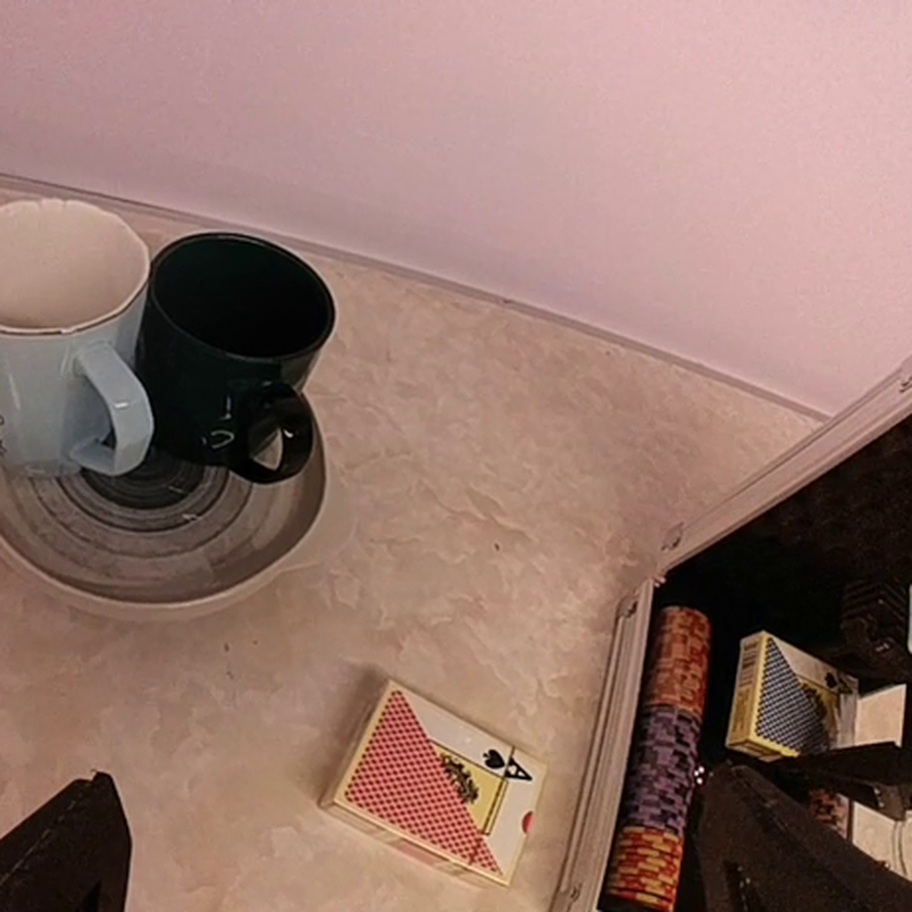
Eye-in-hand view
the light-blue mug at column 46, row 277 distance from viewpoint (cm) ... 26.5
the light-blue mug lateral offset from the jaws (cm) ... left 15.2
up-down alignment to the light-blue mug, tool frame (cm) ... up 4.7
